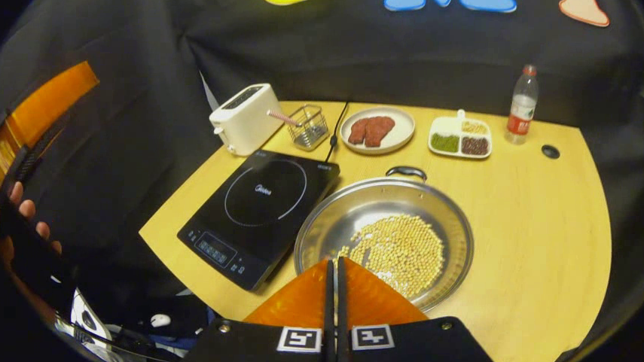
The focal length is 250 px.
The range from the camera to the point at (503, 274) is 27.2 centimeters.
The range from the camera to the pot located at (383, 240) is 38.4 centimeters.
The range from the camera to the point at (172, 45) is 73.3 centimeters.
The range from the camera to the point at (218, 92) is 87.4 centimeters.
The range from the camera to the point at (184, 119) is 95.3 centimeters.
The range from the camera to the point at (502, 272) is 27.6 centimeters.
